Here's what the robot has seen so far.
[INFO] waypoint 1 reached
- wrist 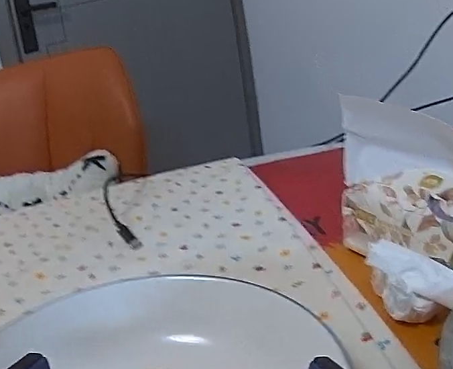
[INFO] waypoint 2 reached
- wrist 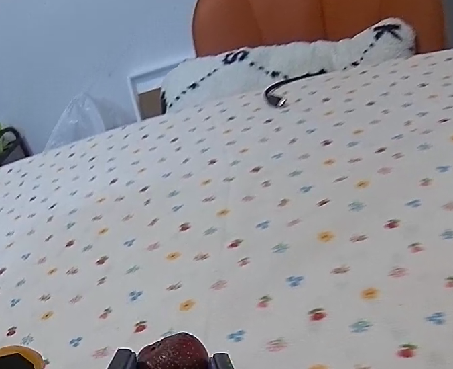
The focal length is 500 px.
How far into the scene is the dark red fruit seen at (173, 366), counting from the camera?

About 12.9 cm

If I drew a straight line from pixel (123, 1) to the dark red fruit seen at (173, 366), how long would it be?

About 166.9 cm

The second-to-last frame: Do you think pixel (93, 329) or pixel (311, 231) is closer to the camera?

Pixel (93, 329)

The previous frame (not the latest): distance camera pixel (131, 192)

About 56.7 cm

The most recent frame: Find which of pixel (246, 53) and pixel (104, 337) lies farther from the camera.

Pixel (246, 53)

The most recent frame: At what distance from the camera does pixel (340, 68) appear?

About 78.8 cm

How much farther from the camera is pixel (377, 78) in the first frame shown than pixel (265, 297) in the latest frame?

86.3 cm

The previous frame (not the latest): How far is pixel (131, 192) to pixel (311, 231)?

About 23.3 cm

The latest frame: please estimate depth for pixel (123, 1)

About 161.7 cm

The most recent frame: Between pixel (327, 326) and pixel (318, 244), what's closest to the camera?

Pixel (327, 326)

